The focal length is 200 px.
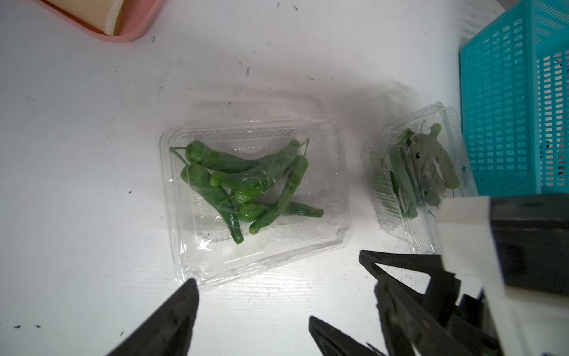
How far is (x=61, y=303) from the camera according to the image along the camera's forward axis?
180 millimetres

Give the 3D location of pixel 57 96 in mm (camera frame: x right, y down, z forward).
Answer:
(-203, -66, 179)

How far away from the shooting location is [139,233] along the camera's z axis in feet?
0.66

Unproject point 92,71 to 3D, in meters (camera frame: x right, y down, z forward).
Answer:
(-0.180, -0.091, 0.187)

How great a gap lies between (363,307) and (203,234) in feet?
0.84

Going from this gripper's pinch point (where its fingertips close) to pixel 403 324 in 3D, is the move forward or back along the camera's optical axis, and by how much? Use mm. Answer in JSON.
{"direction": "back", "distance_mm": 20}

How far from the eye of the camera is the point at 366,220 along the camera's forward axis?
30.2 cm

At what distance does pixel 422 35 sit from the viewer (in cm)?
34.6

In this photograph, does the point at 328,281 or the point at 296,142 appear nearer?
the point at 296,142

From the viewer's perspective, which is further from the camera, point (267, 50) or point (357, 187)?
point (357, 187)

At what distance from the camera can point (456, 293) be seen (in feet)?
0.53

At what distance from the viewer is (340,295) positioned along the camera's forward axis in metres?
0.29

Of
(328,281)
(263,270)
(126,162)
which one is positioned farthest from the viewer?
(328,281)

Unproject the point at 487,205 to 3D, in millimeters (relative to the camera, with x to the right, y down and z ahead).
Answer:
(93, 13, 91)

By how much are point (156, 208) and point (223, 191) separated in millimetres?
77

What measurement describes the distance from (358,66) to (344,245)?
0.25m

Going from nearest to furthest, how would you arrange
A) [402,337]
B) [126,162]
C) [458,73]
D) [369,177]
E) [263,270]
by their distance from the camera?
[402,337]
[126,162]
[263,270]
[369,177]
[458,73]

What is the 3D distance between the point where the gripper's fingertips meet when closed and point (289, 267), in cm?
17.4

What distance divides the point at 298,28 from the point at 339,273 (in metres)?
0.32

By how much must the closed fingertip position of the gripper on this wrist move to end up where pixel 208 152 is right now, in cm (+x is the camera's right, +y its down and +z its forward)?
(-7.1, -7.0, 9.2)

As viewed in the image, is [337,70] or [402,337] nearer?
[402,337]

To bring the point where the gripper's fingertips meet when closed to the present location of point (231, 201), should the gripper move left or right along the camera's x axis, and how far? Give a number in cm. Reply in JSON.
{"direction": "left", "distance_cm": 5.2}

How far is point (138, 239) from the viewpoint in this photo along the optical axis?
0.657 feet

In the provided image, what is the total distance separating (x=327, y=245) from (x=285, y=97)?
196mm

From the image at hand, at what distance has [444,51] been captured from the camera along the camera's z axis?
0.37 meters

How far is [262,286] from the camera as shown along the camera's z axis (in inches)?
9.67

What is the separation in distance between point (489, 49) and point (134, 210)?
56.0cm
